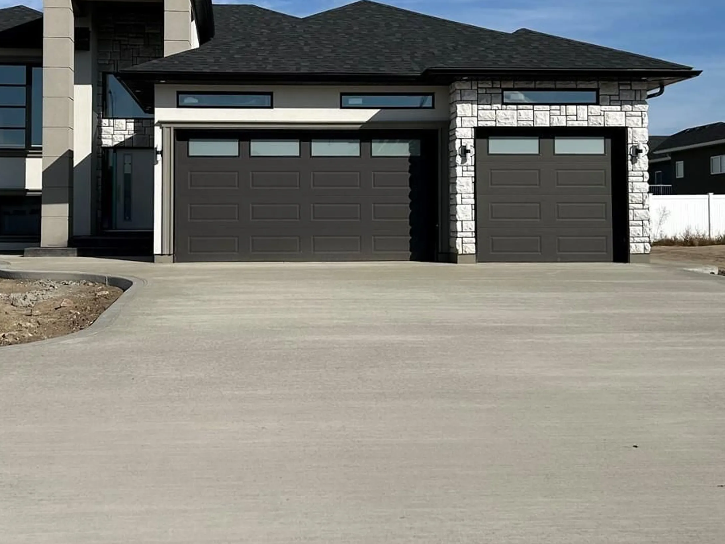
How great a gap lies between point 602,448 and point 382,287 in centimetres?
746

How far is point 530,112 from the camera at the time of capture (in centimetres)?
1679

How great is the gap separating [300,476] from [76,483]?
119 cm

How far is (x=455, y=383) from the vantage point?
6.15 m

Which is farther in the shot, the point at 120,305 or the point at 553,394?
the point at 120,305

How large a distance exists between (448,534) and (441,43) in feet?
56.8

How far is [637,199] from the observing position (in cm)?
1713

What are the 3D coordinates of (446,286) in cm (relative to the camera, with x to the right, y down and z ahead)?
(135, 21, 1231)

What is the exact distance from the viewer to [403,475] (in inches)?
167

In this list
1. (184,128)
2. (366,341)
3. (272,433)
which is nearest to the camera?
(272,433)

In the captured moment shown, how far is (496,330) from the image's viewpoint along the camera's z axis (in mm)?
8475

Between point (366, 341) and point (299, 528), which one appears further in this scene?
point (366, 341)

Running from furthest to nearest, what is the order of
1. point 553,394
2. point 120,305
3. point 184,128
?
point 184,128
point 120,305
point 553,394

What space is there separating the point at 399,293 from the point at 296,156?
22.0ft

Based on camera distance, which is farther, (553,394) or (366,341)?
(366,341)

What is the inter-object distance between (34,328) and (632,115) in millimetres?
13688

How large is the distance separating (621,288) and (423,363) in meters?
6.52

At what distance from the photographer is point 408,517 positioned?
12.2ft

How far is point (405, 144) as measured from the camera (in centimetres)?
1739

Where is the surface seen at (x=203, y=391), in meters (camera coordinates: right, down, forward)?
(-1.23, 0.91, 5.78)

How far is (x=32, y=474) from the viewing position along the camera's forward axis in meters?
4.09

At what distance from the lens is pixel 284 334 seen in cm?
806

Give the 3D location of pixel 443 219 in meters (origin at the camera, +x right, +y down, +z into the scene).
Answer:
(1.86, -1.25, 17.39)
